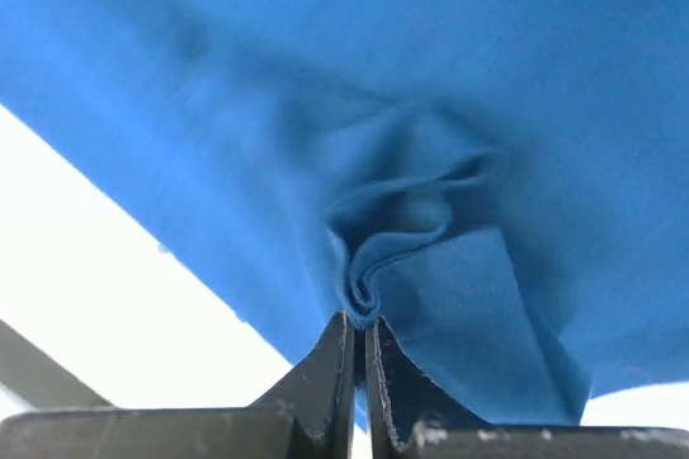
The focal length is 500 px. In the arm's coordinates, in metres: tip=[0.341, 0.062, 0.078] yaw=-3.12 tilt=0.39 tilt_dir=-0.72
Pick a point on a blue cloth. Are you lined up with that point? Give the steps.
Blue cloth: at (387, 259)
Spot straight below the gripper: (382, 277)
Error right in the picture ≈ 0.000 m
Error up in the picture ≈ 0.003 m
Picture right, in the arm's axes = (cos(yaw), sin(yaw)) = (cos(-3.12), sin(-3.12)) = (-1.000, -0.022)
Picture up, in the arm's axes = (-sin(yaw), cos(yaw)) = (0.022, -1.000)
Move = error right × picture right + error up × picture up = 0.000 × (-1.000, -0.022) + 0.003 × (0.022, -1.000) = (0.000, -0.003) m
New position = tip + move = (0.341, 0.062) + (0.000, -0.003) = (0.341, 0.059) m
Length of the move = √(0.000² + (-0.003)²) = 0.003 m
Lined up (within 0.02 m)? 0.003 < 0.02, so yes
